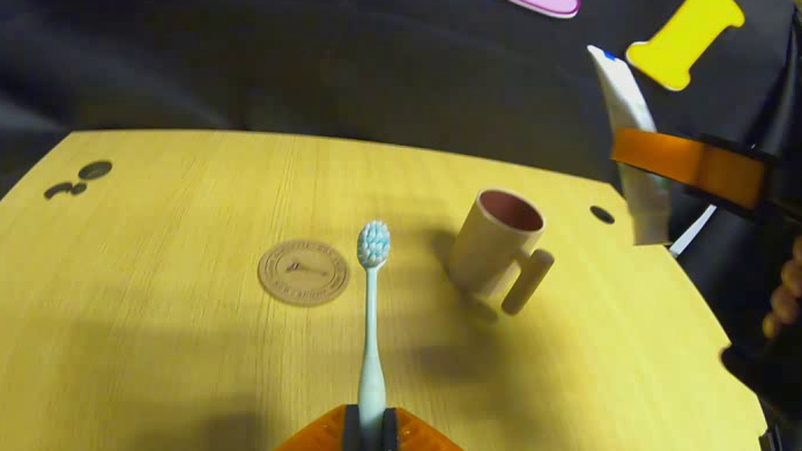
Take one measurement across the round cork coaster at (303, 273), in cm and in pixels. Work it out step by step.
Real size ≈ 8.9 cm
Edges: (257, 273), (350, 273)
Size in the image = 350 − 257 = 93 px
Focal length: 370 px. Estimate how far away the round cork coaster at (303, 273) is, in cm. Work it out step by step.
Depth = focal length × real size ÷ size in the image = 370 × 8.9 ÷ 93 = 35.4 cm
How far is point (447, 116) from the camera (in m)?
0.534
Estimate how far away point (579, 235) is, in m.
0.504
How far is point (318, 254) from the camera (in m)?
0.366
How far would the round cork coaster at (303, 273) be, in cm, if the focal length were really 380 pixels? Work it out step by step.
Depth = focal length × real size ÷ size in the image = 380 × 8.9 ÷ 93 = 36.4 cm
